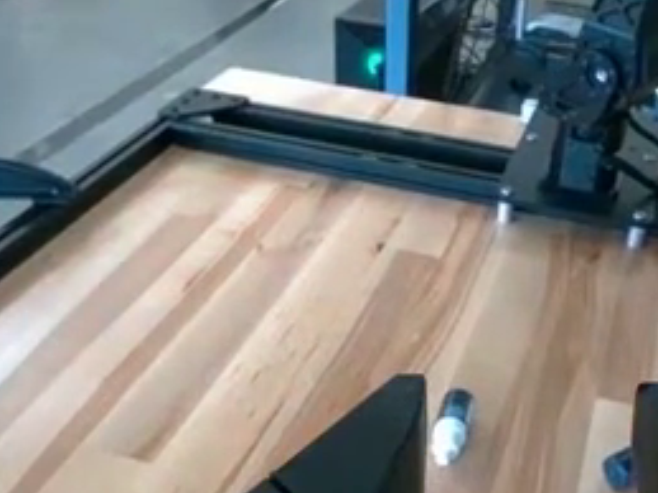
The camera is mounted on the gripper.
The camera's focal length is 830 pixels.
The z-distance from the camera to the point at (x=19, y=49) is 346 cm.
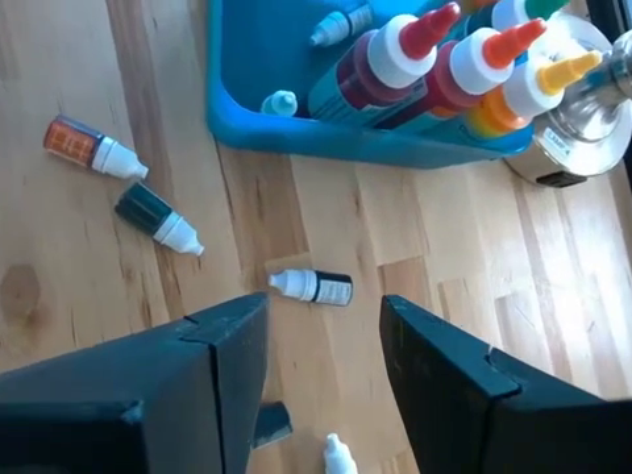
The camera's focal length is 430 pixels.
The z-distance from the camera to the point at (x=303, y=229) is 26 cm.
